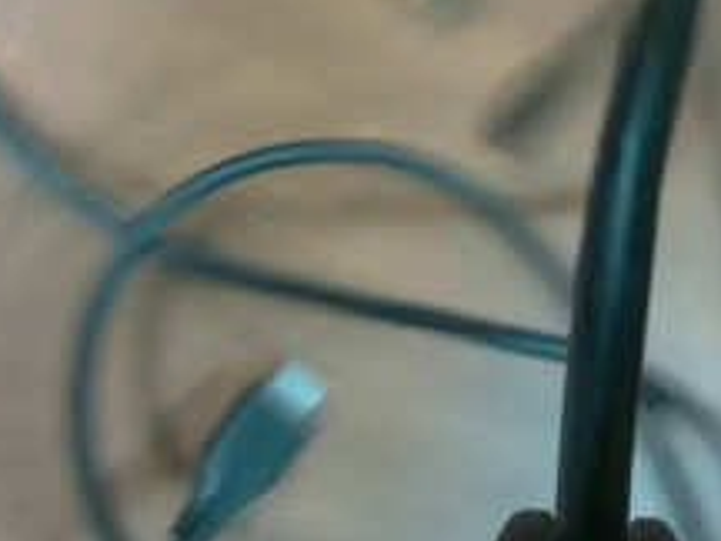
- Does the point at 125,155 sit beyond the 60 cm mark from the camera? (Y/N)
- N.
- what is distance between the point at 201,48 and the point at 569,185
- Between the point at 201,48 and the point at 569,185, the distance is 11.7 cm.
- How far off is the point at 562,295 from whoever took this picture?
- Measured from the camera, the point at 562,295 is 34.2 cm away.
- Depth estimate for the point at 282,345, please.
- The picture puts the point at 282,345 at a depth of 31.9 cm.
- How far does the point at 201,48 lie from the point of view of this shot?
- The distance from the camera to the point at 201,48 is 30.0 cm.
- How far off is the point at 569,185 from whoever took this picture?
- Measured from the camera, the point at 569,185 is 33.6 cm away.
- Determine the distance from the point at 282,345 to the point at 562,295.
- The actual distance between the point at 282,345 and the point at 562,295 is close to 8.9 cm.
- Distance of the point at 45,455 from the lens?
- The picture puts the point at 45,455 at a depth of 30.7 cm.
